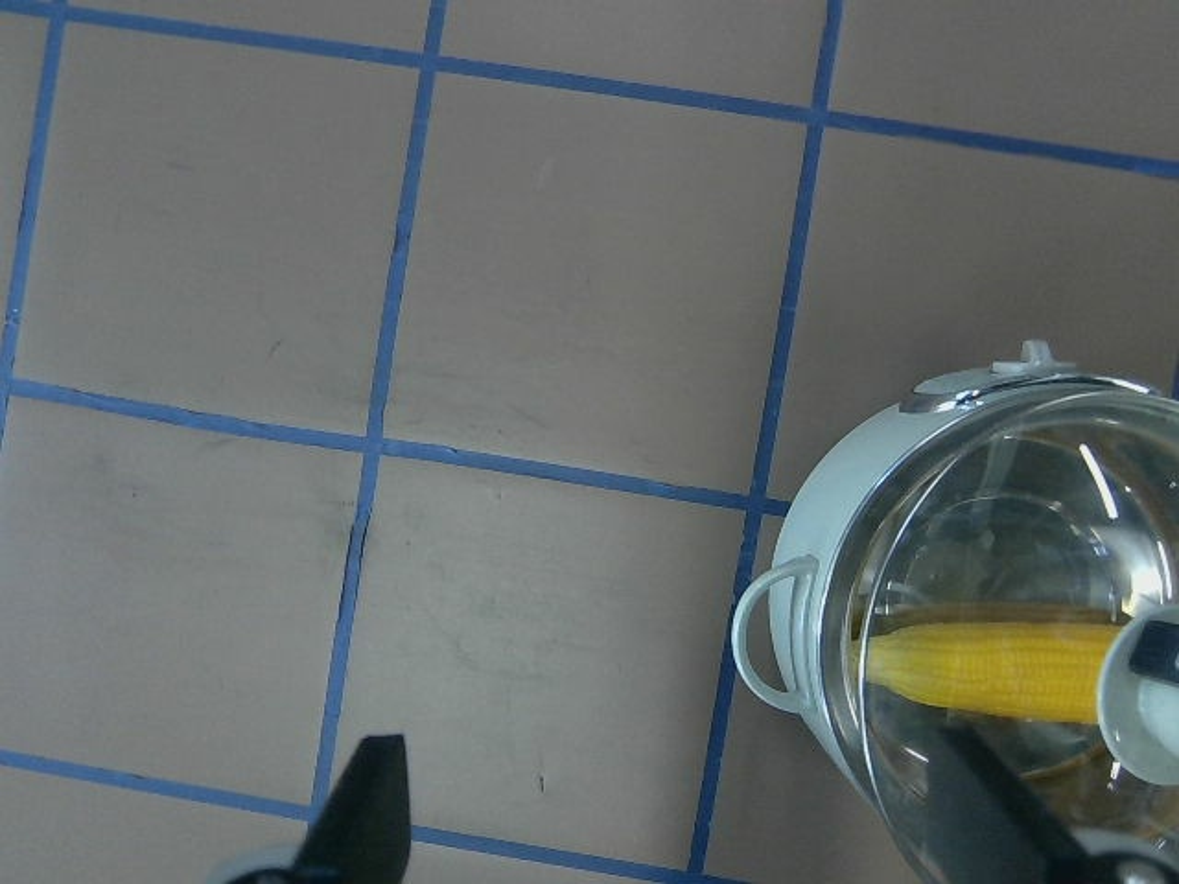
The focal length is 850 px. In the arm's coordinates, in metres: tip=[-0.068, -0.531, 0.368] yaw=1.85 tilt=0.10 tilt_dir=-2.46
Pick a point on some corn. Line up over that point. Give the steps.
Corn: pixel (1017, 671)
Spot straight below the gripper: (640, 531)
Gap right in the image ≈ 0.188 m
Gap up in the image ≈ -0.062 m
Image right, in the arm's axes = (cos(yaw), sin(yaw)) = (cos(1.85), sin(1.85)) = (-0.276, 0.961)
Image up, in the arm's axes = (-sin(yaw), cos(yaw)) = (-0.961, -0.276)
Move = gap right × image right + gap up × image up = 0.188 × (-0.276, 0.961) + (-0.062) × (-0.961, -0.276) = (0.008, 0.198) m
Target = tip + move = (-0.068, -0.531) + (0.008, 0.198) = (-0.060, -0.333) m
Length of the move = √(0.008² + 0.198²) = 0.198 m
Already lined up (within 0.02 m)? 0.198 ≥ 0.02, so no
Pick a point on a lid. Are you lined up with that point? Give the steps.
Lid: pixel (1017, 625)
Spot straight below the gripper: (640, 531)
Gap right in the image ≈ 0.198 m
Gap up in the image ≈ -0.043 m
Image right, in the arm's axes = (cos(yaw), sin(yaw)) = (cos(1.85), sin(1.85)) = (-0.276, 0.961)
Image up, in the arm's axes = (-sin(yaw), cos(yaw)) = (-0.961, -0.276)
Move = gap right × image right + gap up × image up = 0.198 × (-0.276, 0.961) + (-0.043) × (-0.961, -0.276) = (-0.013, 0.202) m
Target = tip + move = (-0.068, -0.531) + (-0.013, 0.202) = (-0.081, -0.329) m
Length of the move = √((-0.013)² + 0.202²) = 0.202 m
Lined up (within 0.02 m)? 0.202 ≥ 0.02, so no
